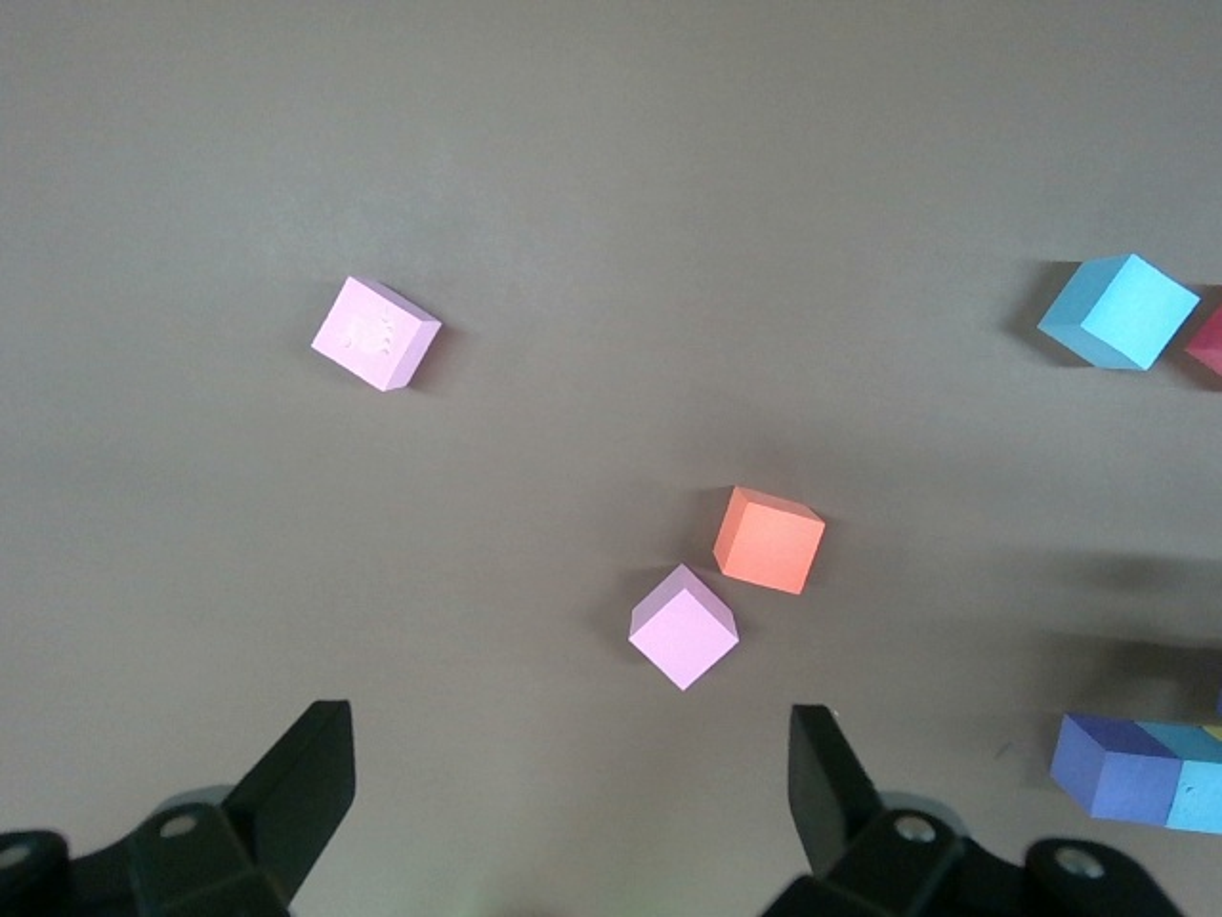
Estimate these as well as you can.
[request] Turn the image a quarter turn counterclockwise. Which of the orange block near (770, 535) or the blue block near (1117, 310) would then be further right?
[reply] The orange block
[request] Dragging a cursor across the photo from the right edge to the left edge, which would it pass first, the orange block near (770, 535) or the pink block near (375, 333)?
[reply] The orange block
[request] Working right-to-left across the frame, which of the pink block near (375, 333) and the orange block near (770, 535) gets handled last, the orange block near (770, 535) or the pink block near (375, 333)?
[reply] The pink block
